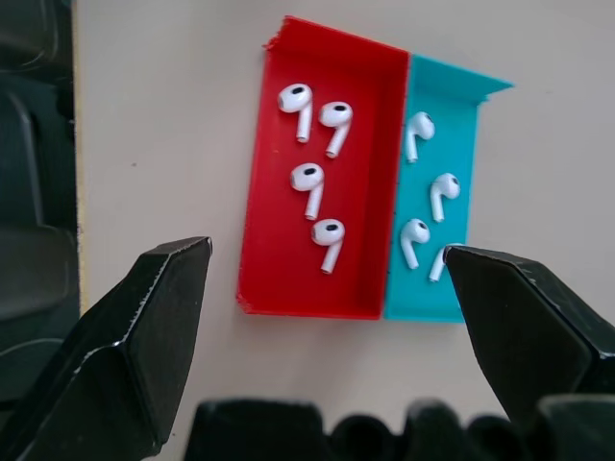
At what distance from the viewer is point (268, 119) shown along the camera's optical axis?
0.21m

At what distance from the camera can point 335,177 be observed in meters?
0.23

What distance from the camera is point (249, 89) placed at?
0.21 m

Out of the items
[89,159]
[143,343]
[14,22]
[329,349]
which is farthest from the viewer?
[14,22]

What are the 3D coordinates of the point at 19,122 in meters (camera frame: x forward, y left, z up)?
(0.712, 0.536, 0.203)

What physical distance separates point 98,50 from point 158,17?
3.6cm

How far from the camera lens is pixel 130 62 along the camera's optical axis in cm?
19.7

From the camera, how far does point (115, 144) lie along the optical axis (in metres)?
0.20

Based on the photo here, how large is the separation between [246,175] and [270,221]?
0.096 feet

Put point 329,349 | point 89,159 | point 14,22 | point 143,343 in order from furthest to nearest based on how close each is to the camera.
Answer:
point 14,22 > point 329,349 > point 89,159 > point 143,343

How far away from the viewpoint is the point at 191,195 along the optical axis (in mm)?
206

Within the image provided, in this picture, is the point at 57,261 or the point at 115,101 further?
the point at 57,261

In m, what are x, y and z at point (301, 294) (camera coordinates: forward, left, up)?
(0.219, 0.001, -0.038)

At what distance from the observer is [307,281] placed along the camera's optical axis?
0.22 meters

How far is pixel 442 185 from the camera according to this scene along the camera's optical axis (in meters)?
0.24

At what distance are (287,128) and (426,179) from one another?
0.313 feet

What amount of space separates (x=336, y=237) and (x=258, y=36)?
12.3cm

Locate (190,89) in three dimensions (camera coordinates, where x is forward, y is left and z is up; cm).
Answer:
(20.6, 6.1, 7.6)

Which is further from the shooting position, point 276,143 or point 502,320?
point 276,143

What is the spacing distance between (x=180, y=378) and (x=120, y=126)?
0.16 meters

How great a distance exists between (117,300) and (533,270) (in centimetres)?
7.6

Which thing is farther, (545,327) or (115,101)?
(115,101)

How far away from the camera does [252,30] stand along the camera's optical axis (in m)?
0.21
